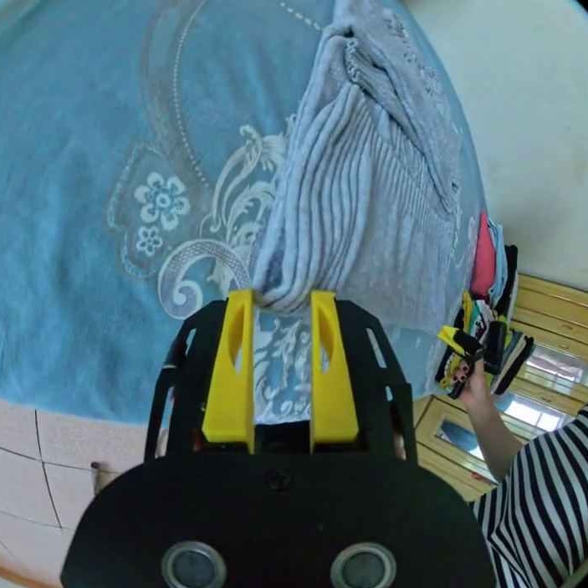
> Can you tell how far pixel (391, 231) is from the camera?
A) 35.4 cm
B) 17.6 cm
A) 35.4 cm
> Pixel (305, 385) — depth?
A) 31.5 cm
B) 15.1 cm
A) 31.5 cm
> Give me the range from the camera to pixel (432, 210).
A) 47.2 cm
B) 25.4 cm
A) 47.2 cm
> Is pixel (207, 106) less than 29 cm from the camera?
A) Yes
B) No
A) Yes
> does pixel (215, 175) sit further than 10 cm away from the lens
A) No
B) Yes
B) Yes
